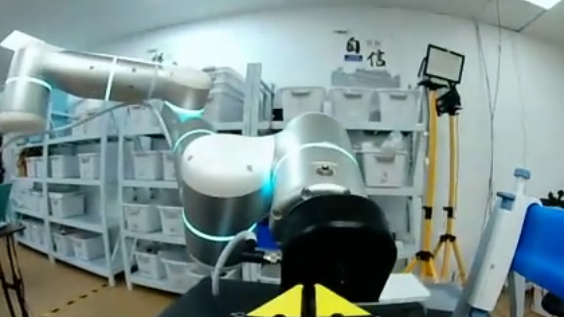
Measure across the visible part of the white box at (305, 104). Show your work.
Physical span ≈ 26.5 cm
Edge pixels: (282, 104), (322, 104)
Span in pixels = 322 - 282 = 40 px
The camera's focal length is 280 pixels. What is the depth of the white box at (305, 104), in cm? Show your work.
Distance = focal length · physical span / span in pixels = 280 · 26.5 / 40 = 185.5 cm
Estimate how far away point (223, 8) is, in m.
2.305
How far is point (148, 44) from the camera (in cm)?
248.5
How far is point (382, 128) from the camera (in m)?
1.765
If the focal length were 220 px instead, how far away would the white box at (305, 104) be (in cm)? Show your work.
Distance = focal length · physical span / span in pixels = 220 · 26.5 / 40 = 145.8 cm
